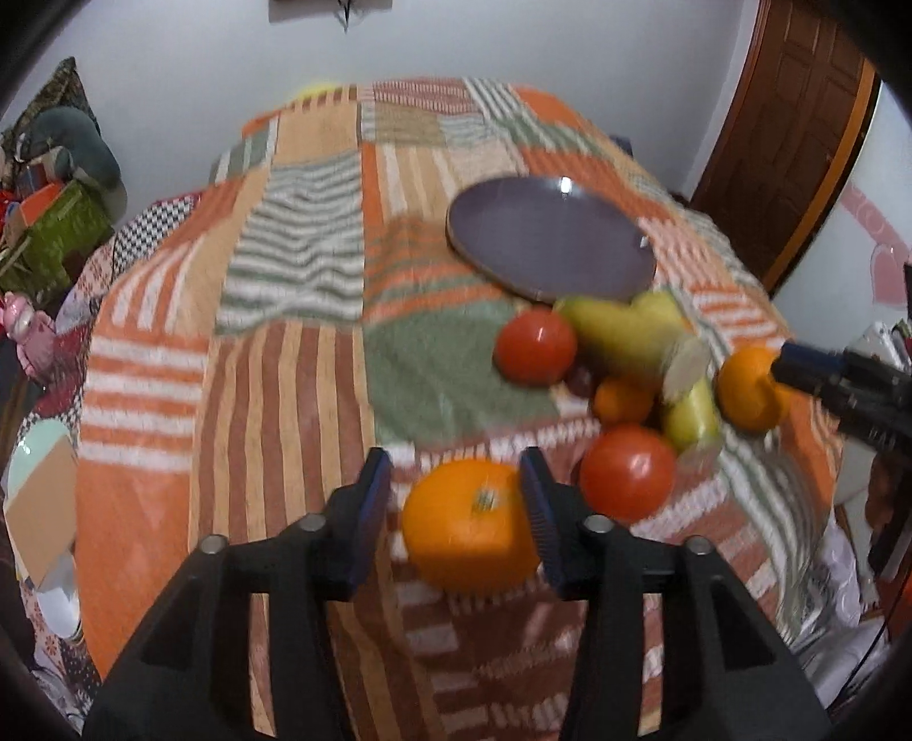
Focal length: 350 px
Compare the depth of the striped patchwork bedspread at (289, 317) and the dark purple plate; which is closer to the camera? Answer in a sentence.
The nearer to the camera, of the striped patchwork bedspread and the dark purple plate, is the striped patchwork bedspread.

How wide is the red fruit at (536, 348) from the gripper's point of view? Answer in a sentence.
The real width of the red fruit at (536, 348) is roughly 4.5 cm.

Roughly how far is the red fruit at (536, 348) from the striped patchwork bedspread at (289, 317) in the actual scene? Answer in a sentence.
A straight line from the red fruit at (536, 348) to the striped patchwork bedspread at (289, 317) would be 16.5 cm long.

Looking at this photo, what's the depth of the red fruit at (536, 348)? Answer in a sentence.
The red fruit at (536, 348) appears at a camera distance of 19.1 cm.

